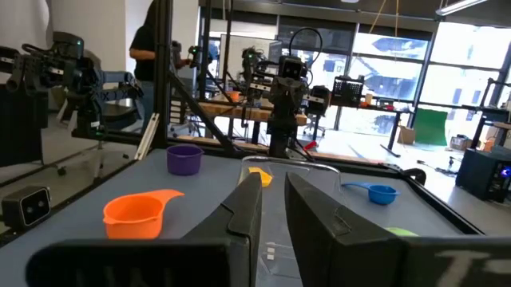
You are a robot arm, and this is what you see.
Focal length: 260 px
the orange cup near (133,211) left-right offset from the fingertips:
Left by 185 millimetres
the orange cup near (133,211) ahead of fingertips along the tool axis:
222 millimetres
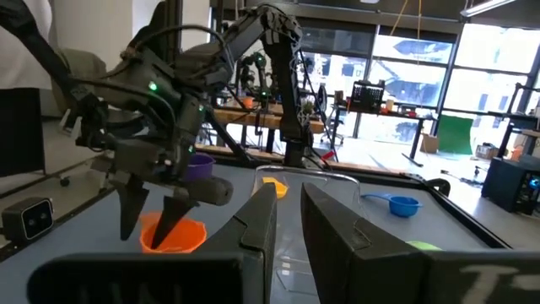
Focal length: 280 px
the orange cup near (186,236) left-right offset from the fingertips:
Left by 123 millimetres
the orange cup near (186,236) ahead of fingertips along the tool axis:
219 millimetres
